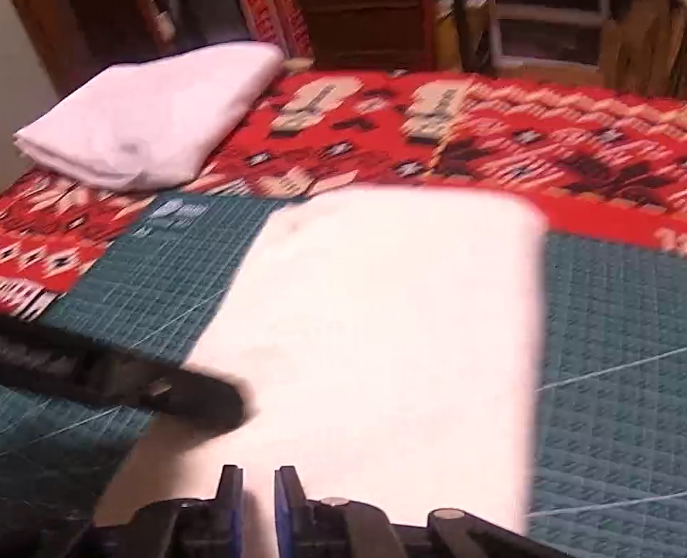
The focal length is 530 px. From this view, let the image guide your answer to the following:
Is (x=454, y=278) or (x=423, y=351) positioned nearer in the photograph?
(x=423, y=351)

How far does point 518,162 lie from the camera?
0.376m

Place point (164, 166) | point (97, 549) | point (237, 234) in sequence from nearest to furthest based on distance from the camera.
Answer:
1. point (97, 549)
2. point (237, 234)
3. point (164, 166)

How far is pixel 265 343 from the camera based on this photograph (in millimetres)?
210

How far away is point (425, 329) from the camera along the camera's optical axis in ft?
0.662

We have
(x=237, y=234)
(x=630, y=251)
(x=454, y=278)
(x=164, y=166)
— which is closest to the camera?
(x=454, y=278)

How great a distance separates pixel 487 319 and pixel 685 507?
0.118m

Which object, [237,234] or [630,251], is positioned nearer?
[630,251]

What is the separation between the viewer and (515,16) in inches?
66.78

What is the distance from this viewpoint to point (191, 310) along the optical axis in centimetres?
30.1

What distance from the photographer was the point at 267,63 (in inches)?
21.73

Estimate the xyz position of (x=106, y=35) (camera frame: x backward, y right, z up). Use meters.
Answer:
(-2.241, -1.111, 1.266)

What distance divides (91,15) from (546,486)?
2797 millimetres

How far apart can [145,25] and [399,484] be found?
236.7cm

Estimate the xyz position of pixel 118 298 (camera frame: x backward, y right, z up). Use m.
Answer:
(-0.323, -0.147, -0.011)

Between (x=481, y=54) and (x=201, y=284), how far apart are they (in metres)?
1.704

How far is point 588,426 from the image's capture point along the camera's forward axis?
20.4cm

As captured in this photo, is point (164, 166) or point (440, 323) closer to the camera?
point (440, 323)

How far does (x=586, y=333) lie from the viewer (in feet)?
0.797

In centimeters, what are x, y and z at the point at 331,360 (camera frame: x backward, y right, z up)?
(-19.9, -0.4, -3.1)

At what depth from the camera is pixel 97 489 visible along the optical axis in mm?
215

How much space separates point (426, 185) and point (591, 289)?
146 mm

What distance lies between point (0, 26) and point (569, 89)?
1773mm
